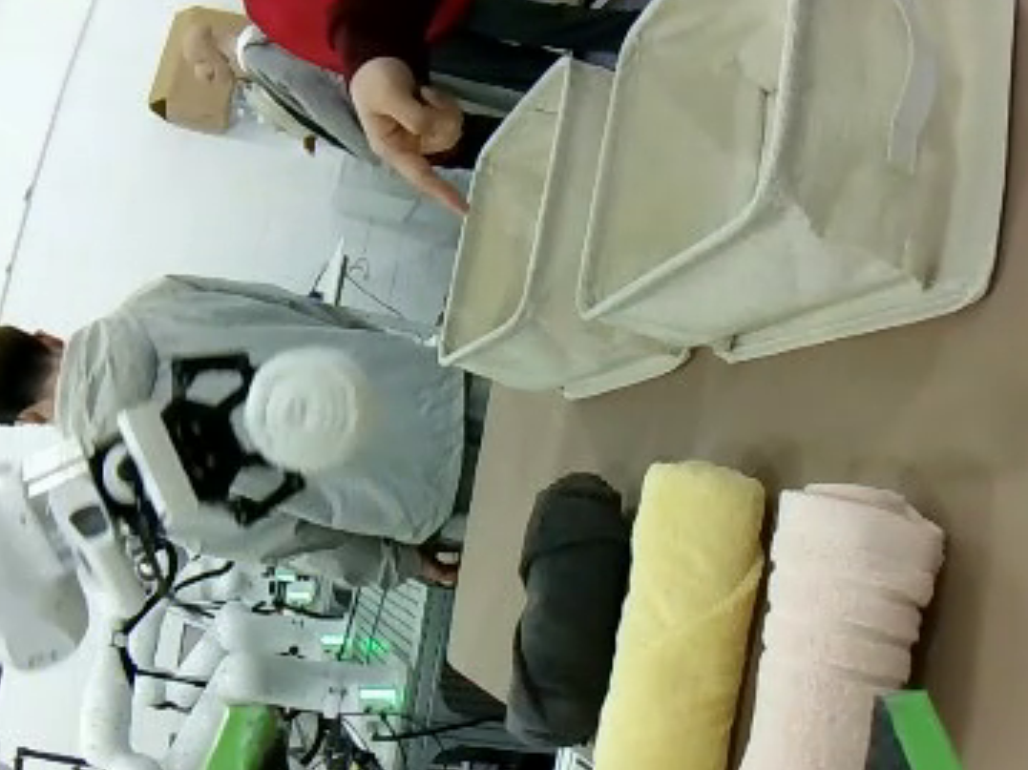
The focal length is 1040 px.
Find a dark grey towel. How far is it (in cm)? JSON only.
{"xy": [574, 559], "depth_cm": 78.1}
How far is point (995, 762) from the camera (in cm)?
41.7
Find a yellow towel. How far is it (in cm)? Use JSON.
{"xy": [682, 648], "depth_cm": 58.8}
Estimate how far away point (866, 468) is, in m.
0.553
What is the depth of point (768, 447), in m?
0.653
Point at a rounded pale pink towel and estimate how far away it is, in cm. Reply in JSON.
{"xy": [860, 559], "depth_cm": 44.8}
